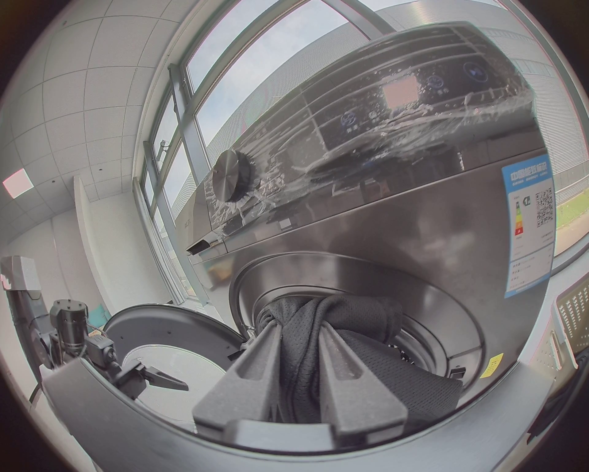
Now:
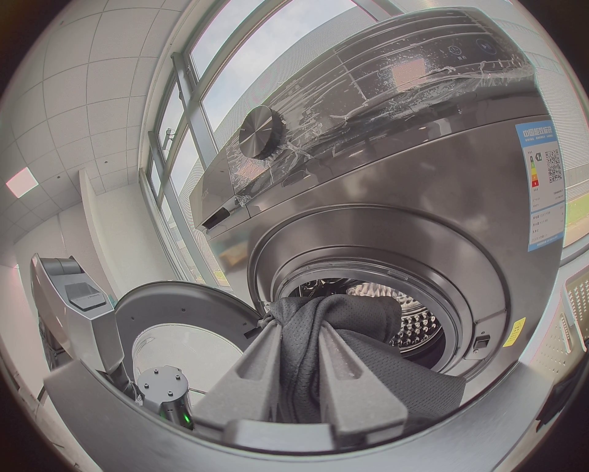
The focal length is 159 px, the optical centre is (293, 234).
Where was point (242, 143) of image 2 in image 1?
[214, 186]
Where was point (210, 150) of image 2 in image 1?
[202, 165]
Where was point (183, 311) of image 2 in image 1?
[170, 334]
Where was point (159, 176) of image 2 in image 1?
[153, 186]
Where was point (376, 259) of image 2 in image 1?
hidden
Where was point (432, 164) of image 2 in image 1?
[398, 218]
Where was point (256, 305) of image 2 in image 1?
[240, 328]
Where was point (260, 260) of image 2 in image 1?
[240, 289]
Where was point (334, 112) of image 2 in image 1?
[296, 162]
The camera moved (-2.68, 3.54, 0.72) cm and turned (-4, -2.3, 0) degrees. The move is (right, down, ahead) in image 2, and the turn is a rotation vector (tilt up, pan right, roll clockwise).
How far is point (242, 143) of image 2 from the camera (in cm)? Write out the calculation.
Same point in image 1: (214, 186)
Lens distortion: too large to triangulate
Depth ≈ 16.9 cm
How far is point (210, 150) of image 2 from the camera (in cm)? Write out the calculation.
Same point in image 1: (202, 165)
Lens distortion: too large to triangulate
Depth ≈ 115.5 cm
